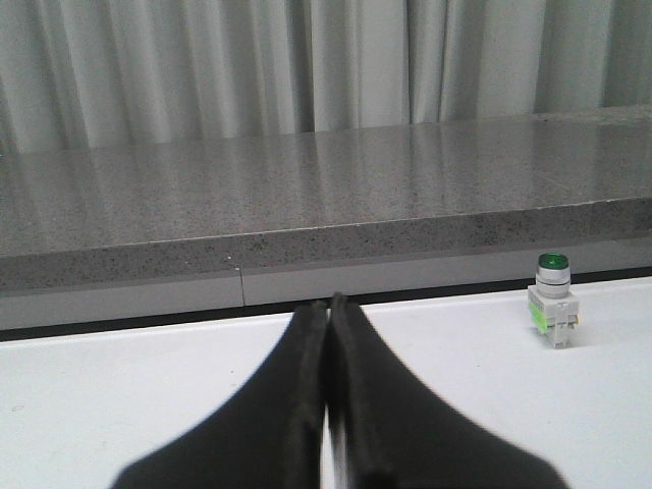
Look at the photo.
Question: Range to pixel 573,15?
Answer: 113.7 cm

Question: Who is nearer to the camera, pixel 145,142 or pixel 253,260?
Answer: pixel 253,260

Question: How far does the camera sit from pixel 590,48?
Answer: 113.7 cm

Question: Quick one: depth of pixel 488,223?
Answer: 51.9 cm

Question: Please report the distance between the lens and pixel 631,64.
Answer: 116.1 cm

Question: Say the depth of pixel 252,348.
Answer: 48.4 cm

